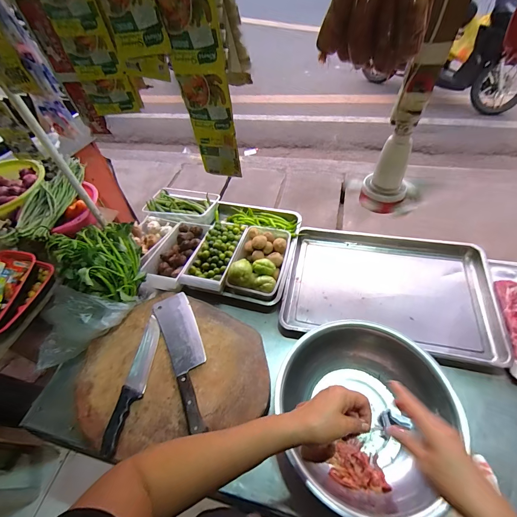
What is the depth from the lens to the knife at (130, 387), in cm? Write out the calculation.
Opposite edges: (158, 322), (105, 458)
Actual size parallel to the image plane ≈ 34.4 cm
Size in pixels = √((158 - 105)² + (458 - 322)²) = 146 px
Focal length ≈ 280 px
Depth = focal length × actual size / size in pixels = 280 × 34.4 / 146 = 66.0 cm
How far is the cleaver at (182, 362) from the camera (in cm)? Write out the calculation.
Opposite edges: (168, 296), (207, 431)
Actual size parallel to the image plane ≈ 34.8 cm
Size in pixels = √((207 - 168)² + (431 - 296)²) = 141 px
Depth = focal length × actual size / size in pixels = 280 × 34.8 / 141 = 69.1 cm
